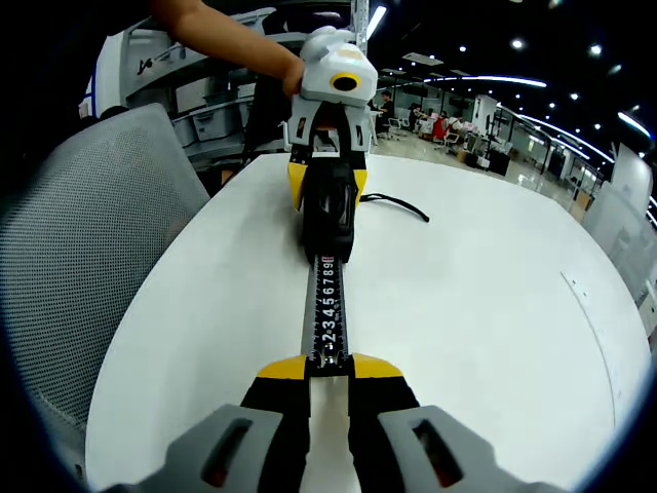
**Question:** What's the distance from my viewpoint to the case at <329, 220>? Use a full sentence.
**Answer:** The case at <329, 220> sits 18.1 cm from the camera.

**Question:** Pixel <379, 140> or the blade at <326, 309>, which one's closer? Use a full sentence.
**Answer:** The nearer to the camera, of the blade at <326, 309> and pixel <379, 140>, is the blade at <326, 309>.

**Question:** Out of pixel <177, 184> and pixel <183, 408>, which one is the farther away? Use a full sentence.
**Answer:** Between pixel <177, 184> and pixel <183, 408>, the more distant from the lens is pixel <177, 184>.

**Question:** Can you measure the case at <329, 220> to the blade at <326, 309>? Use a full sentence.
**Answer:** In the real scene, the case at <329, 220> and the blade at <326, 309> are separated by 7.4 cm, point to point.

**Question:** Give me the range from the camera to pixel <218, 332>. Use a full sentence.
**Answer:** The distance from the camera to pixel <218, 332> is 14.3 cm.

**Question:** What is the distance between the camera and pixel <415, 95>? Use a full sentence.
**Answer:** In camera coordinates, pixel <415, 95> has a depth of 440.7 cm.

**Question:** What is the depth value of pixel <344, 279>? Use a full sentence.
**Answer:** Pixel <344, 279> has a depth from the camera of 19.2 cm.

**Question:** Find the depth of pixel <493, 125>. Use a full sentence.
**Answer:** In camera coordinates, pixel <493, 125> has a depth of 330.7 cm.

